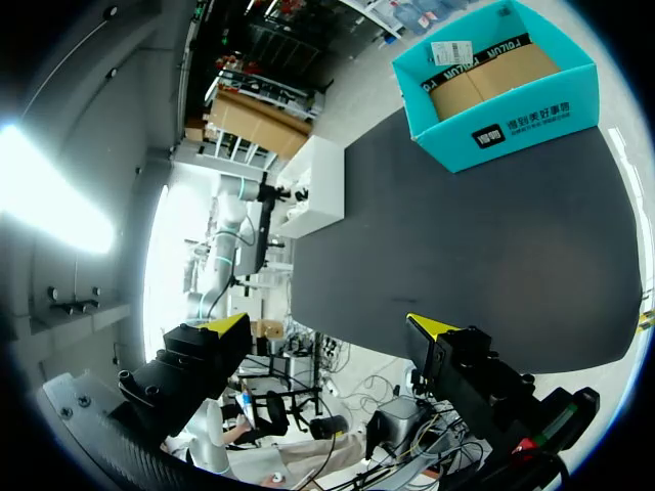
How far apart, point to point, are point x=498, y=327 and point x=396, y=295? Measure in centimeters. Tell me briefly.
The distance from point x=498, y=327 to point x=396, y=295 is 26.4 cm.
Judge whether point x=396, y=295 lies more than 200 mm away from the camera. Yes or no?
yes
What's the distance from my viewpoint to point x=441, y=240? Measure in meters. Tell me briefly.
The depth of point x=441, y=240 is 0.418 m.
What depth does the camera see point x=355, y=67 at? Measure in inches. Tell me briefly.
Point x=355, y=67 lies at roughly 97.3 in from the camera.
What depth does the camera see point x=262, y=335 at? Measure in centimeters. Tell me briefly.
The distance from the camera to point x=262, y=335 is 276.3 cm.
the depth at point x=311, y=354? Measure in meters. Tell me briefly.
Relative to the camera, point x=311, y=354 sits at a depth of 1.975 m.
